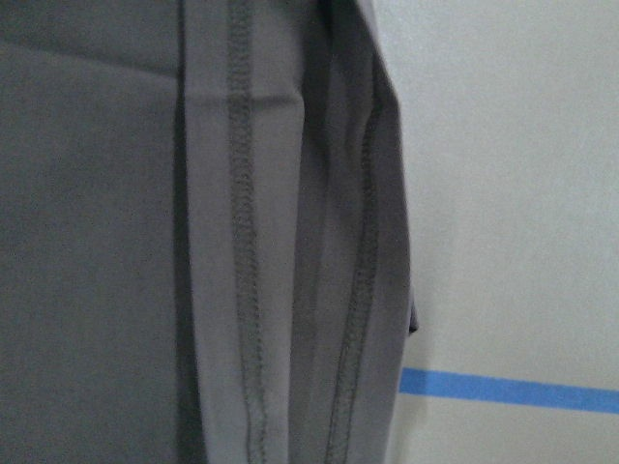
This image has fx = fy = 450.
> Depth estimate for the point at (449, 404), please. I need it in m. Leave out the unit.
0.174
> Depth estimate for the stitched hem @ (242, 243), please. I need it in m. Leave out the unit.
0.149
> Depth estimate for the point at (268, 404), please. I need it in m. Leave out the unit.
0.150
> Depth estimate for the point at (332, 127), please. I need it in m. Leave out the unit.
0.159
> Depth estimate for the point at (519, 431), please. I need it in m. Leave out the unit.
0.181
